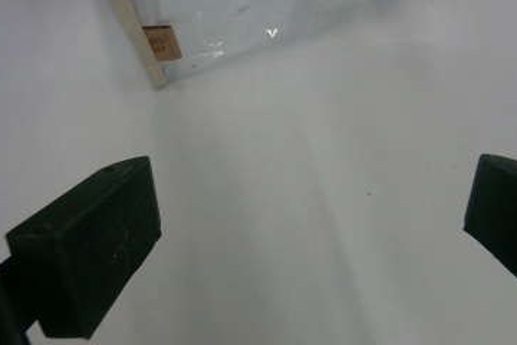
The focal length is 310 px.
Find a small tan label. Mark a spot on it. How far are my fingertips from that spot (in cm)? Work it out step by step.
Where the fingertips would meet: at (314, 190), depth ≈ 11.2 cm
Small tan label: at (162, 43), depth ≈ 20.4 cm
Forward = object depth − fingertip depth = 20.4 − 11.2 = 9.2 cm
Right of the fingertips ≈ -9.2 cm
Down from the fingertips ≈ -9.1 cm
Straight-line distance = √(forward² + right² + down²) = √(9.2² + (-9.2)² + (-9.1)²) = 15.9 cm
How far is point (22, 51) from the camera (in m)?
0.253
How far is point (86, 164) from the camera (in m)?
0.236
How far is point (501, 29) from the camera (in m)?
0.246
